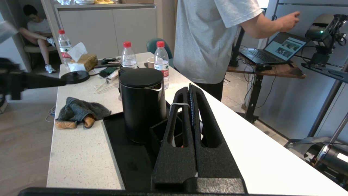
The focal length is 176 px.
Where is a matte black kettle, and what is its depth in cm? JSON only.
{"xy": [142, 103], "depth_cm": 45.1}
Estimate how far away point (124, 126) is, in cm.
58.3
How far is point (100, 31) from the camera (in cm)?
193.5
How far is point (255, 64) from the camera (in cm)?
116.4
